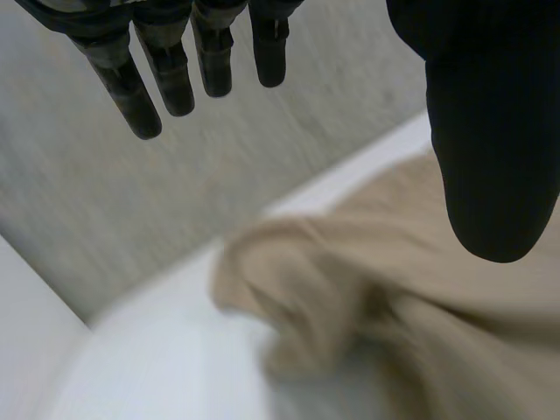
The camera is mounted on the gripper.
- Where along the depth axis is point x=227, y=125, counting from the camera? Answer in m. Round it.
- About 0.67m
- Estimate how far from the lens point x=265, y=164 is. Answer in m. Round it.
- About 0.70m
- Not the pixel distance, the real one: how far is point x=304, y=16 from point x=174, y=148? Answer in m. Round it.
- About 0.35m
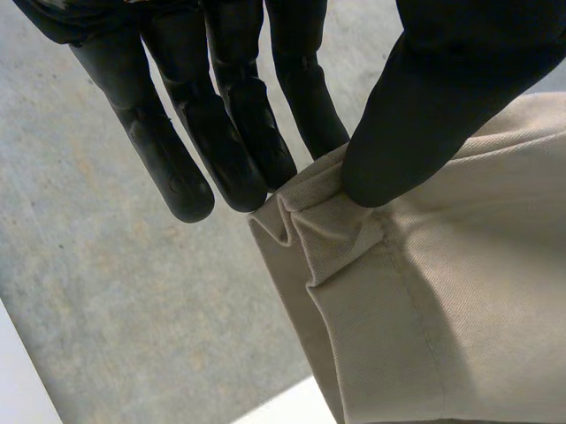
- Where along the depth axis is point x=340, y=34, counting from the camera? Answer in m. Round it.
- About 0.81m
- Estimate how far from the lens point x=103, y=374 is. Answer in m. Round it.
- About 0.66m
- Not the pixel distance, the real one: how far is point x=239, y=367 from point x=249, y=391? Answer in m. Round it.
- About 0.06m
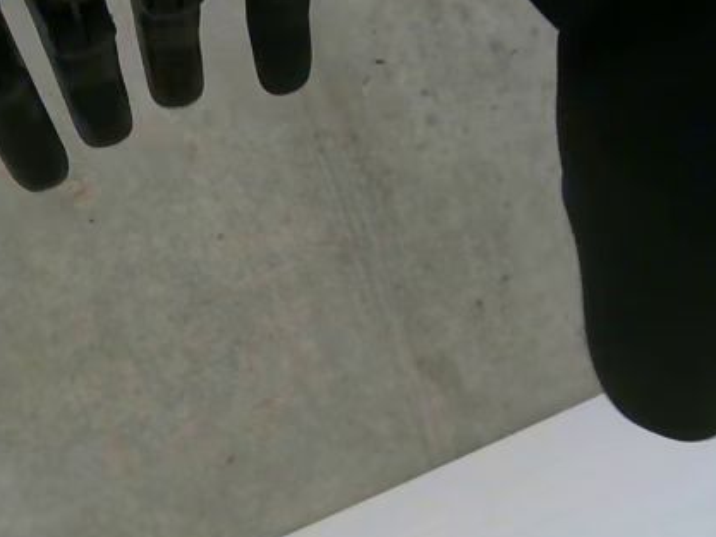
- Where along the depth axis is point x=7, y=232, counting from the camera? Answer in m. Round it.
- About 0.61m
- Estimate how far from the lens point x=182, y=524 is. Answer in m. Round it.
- About 0.66m
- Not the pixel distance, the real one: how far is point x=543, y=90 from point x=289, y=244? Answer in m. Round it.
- About 0.32m
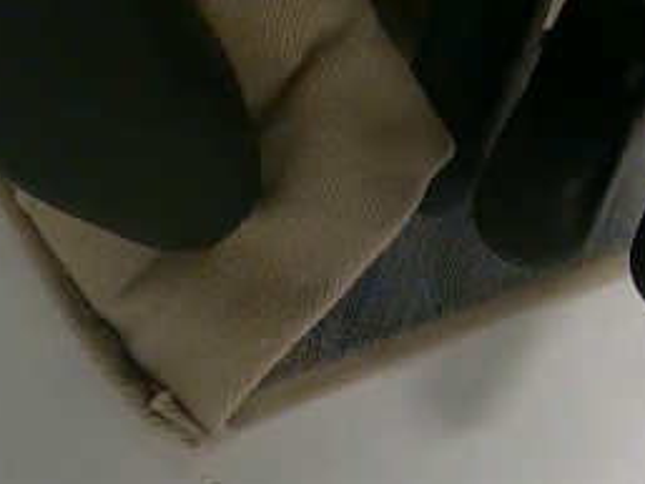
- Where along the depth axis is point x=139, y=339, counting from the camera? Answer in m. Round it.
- About 0.13m
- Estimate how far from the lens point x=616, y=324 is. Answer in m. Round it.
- About 0.18m
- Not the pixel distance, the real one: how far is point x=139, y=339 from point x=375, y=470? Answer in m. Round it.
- About 0.04m
